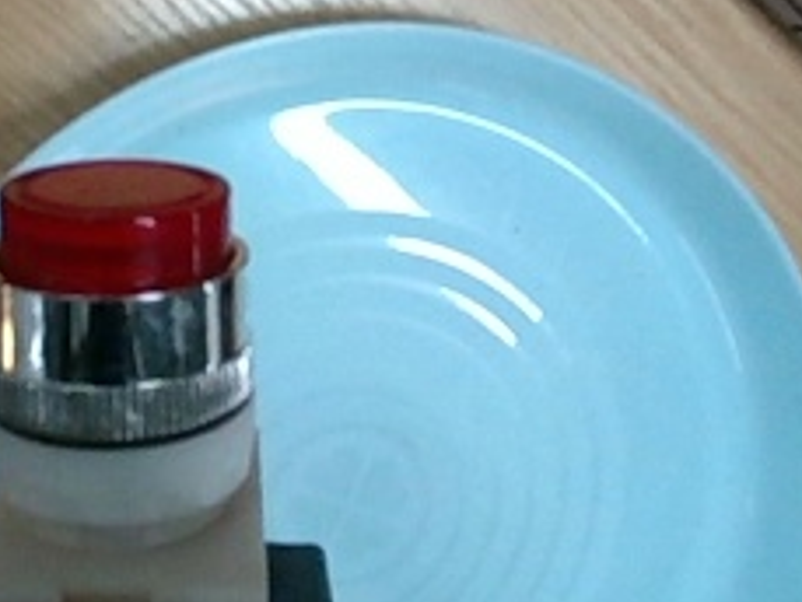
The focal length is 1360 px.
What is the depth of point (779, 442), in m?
0.262
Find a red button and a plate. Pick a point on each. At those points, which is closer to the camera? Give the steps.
Red button: pixel (85, 229), depth ≈ 13.1 cm
Plate: pixel (551, 428), depth ≈ 26.3 cm
Compare the depths: 13.1 < 26.3
Closer: red button
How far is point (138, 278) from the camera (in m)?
0.131
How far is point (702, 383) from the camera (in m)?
0.265
